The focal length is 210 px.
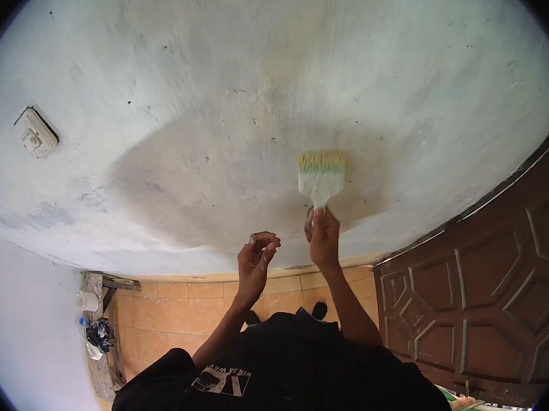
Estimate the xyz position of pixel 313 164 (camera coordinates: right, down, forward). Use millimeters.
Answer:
(55, -58, 293)

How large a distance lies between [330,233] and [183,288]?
1.523 meters

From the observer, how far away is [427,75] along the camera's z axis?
0.155 meters

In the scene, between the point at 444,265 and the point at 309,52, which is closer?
the point at 309,52

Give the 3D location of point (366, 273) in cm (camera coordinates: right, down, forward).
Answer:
(70.4, 51.1, 143.9)

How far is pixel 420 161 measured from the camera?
0.313m

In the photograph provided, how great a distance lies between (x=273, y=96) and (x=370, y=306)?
65.15 inches

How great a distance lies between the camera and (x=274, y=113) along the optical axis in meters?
0.216

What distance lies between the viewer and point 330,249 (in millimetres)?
367

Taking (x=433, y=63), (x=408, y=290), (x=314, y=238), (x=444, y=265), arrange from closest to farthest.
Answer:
(x=433, y=63), (x=314, y=238), (x=444, y=265), (x=408, y=290)

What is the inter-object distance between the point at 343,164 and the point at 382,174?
11.2 cm

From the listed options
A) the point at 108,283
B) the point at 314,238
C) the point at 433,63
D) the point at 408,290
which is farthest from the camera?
the point at 108,283

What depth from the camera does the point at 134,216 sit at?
395 millimetres

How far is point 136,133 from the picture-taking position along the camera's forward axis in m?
0.198

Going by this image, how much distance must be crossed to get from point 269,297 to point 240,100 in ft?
4.831

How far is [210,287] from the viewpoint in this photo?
150.3 cm

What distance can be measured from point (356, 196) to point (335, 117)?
0.783 ft

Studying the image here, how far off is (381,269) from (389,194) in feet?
3.761

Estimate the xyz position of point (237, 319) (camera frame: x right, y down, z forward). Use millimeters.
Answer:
(-76, 232, 380)

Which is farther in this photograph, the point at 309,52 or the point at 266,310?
the point at 266,310

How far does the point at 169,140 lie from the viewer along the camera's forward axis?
22.7 cm

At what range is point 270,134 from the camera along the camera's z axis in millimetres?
249

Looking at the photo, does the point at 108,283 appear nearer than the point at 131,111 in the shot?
No
